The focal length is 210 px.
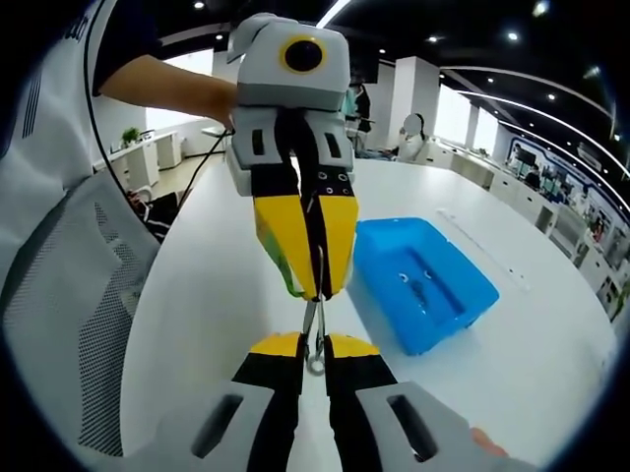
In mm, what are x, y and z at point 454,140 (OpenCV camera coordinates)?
(3434, -2487, 3920)

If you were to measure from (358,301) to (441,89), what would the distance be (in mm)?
5353

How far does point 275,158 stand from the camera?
4.09 inches

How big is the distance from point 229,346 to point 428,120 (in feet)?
14.855

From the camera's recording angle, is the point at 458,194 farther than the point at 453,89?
No

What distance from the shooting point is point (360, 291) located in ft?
0.757

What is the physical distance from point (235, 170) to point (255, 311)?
148 mm

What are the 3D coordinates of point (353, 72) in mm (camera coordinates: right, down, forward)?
(329, -1488, 1383)

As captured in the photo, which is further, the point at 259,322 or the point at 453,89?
the point at 453,89

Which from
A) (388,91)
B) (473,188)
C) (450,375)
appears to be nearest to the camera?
(450,375)

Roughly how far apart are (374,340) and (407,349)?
1.34 inches

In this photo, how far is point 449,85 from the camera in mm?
3054

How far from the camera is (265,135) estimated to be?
0.111 meters

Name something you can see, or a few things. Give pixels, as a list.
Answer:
- tweezers (313,330)

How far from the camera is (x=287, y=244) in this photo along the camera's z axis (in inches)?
3.45

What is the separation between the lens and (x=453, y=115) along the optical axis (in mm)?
3551

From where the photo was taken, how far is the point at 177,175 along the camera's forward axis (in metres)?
2.687

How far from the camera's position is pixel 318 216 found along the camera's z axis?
0.100 meters
